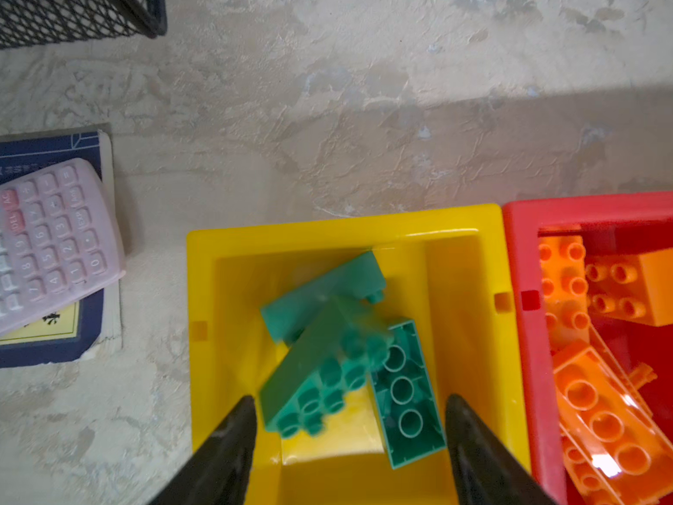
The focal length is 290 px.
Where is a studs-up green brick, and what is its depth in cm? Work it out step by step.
Location: (355, 279)
Edges: (267, 328), (380, 272)
Apparent size = sqrt((380 - 267)^2 + (328 - 272)^2) = 126 px
True size ≈ 6.3 cm
Depth = focal length * true size / apparent size = 290 * 6.3 / 126 = 14.5 cm
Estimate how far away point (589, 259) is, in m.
0.16
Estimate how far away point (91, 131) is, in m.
0.19
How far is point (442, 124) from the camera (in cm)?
19.1
